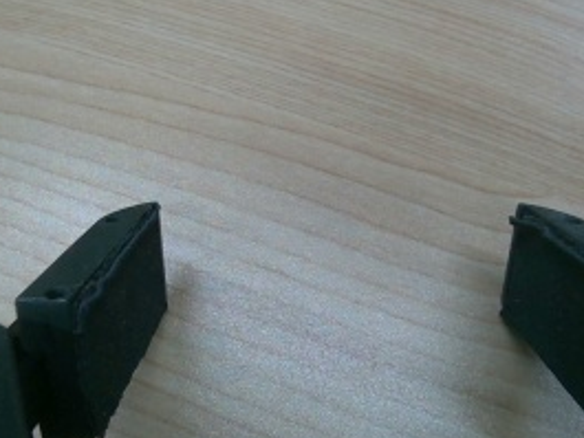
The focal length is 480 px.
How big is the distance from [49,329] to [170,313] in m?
0.046

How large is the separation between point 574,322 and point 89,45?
141 millimetres

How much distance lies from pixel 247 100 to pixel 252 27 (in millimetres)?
29

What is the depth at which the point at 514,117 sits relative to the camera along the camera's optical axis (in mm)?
127

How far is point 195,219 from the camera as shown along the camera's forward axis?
0.115 m

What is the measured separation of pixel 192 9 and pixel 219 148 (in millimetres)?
54

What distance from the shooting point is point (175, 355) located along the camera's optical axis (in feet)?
0.331

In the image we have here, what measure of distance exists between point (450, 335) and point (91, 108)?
0.353 ft

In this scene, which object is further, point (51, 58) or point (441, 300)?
point (51, 58)

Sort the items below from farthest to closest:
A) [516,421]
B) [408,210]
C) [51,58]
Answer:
[51,58]
[408,210]
[516,421]

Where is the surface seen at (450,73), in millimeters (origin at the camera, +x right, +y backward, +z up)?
(45, -134, 41)

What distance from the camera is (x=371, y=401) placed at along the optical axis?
0.318ft

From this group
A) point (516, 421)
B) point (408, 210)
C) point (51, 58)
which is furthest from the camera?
point (51, 58)

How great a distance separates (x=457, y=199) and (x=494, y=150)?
0.73 inches

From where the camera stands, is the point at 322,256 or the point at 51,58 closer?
the point at 322,256

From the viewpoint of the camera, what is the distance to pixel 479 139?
12.4cm

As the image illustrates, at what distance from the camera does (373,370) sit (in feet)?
0.326

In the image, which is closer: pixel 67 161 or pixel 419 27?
pixel 67 161

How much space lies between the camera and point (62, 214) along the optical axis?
0.115 m

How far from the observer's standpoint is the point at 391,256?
0.362 feet

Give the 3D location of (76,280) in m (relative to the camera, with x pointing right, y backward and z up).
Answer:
(-0.028, -0.063, -0.008)

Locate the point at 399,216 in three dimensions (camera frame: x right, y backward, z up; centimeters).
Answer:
(2.6, -11.5, 0.1)

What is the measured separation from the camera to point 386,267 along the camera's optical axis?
109 mm
